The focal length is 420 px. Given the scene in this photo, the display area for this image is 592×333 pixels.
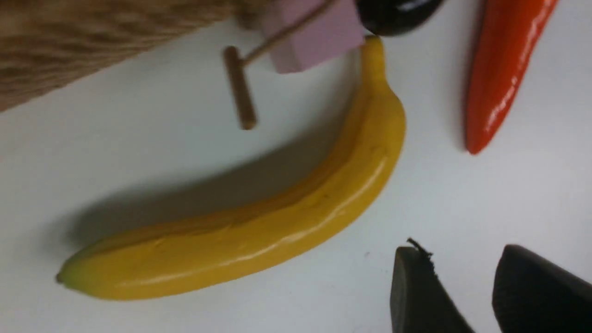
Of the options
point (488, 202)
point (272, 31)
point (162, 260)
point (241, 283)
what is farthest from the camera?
point (488, 202)

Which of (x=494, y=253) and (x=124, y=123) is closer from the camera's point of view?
(x=124, y=123)

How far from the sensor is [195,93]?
0.693 feet

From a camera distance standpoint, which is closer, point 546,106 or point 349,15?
point 349,15

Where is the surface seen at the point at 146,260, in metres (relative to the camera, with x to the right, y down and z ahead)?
(-0.066, 0.039, 0.184)

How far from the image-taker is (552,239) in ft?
1.031

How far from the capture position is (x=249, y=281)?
235 mm

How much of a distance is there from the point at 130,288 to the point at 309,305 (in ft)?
0.359

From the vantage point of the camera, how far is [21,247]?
19.6cm

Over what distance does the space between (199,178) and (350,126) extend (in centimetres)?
8.4

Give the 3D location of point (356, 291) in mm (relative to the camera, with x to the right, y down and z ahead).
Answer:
(37, 75, 262)

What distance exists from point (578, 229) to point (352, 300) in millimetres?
195

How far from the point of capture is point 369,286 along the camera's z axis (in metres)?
0.264

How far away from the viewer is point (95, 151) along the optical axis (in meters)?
0.200

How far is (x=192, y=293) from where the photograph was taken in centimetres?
22.5

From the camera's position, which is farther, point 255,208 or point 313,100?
point 313,100

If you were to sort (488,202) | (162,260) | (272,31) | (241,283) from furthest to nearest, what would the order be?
(488,202) → (241,283) → (272,31) → (162,260)

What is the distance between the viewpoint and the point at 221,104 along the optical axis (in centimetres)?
21.6

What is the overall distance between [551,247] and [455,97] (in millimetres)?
147

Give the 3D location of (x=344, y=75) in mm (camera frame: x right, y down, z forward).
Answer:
(26, -55, 236)

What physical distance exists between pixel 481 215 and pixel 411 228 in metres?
0.056

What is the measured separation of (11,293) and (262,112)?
0.149 m

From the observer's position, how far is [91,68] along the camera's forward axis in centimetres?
16.2
